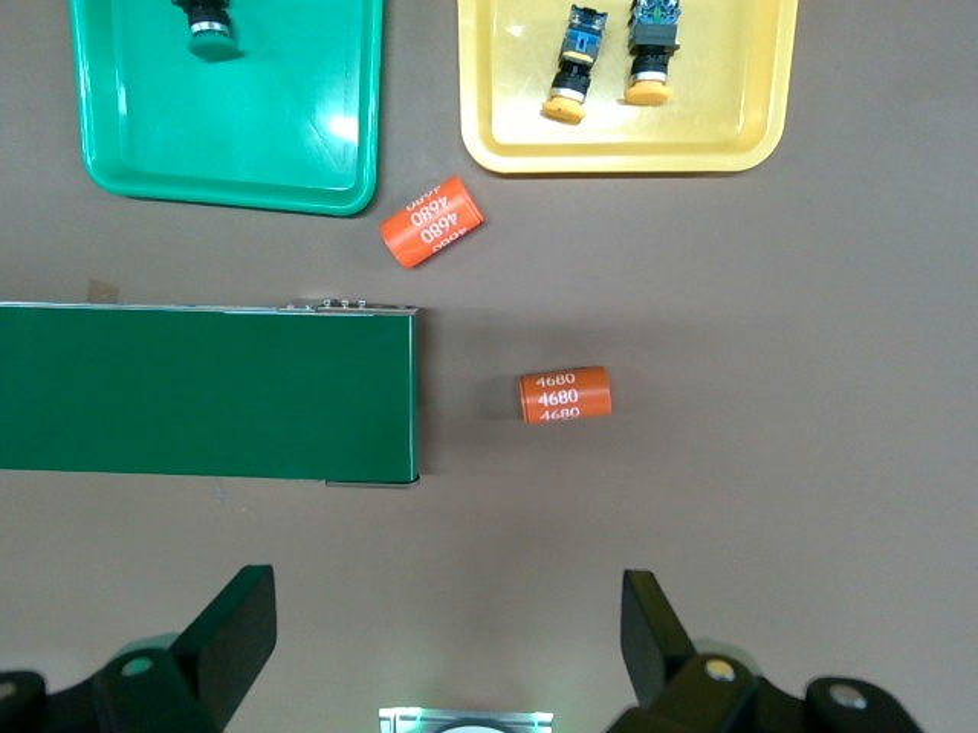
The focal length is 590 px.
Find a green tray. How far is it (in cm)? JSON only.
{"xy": [269, 129], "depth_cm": 51.5}
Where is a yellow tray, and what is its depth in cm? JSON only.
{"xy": [722, 122], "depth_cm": 50.4}
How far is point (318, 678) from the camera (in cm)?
66.2
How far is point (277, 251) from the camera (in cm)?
54.2
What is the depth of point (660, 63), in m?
0.470
